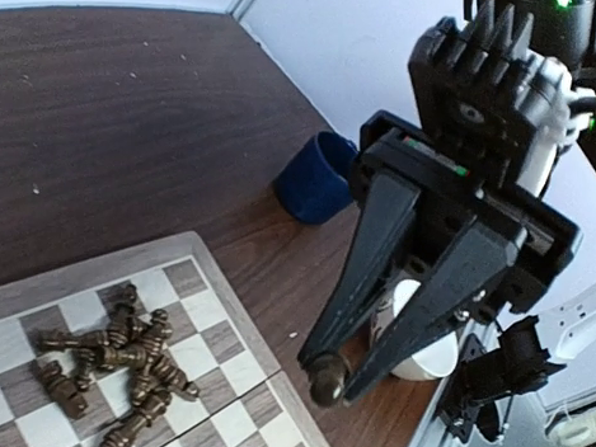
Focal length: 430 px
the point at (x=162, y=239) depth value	0.343 m.
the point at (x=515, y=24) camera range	0.087 m.
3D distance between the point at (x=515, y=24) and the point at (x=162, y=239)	0.310 m.
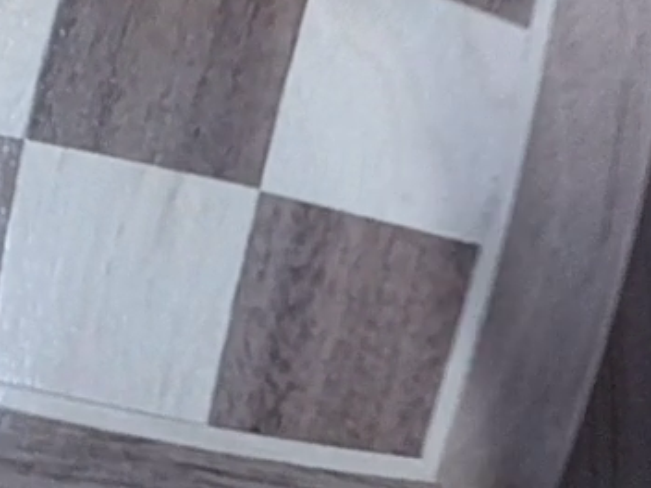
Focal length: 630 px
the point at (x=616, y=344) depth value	0.116 m.
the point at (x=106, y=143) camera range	0.094 m.
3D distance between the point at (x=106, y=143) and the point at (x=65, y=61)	0.015 m.
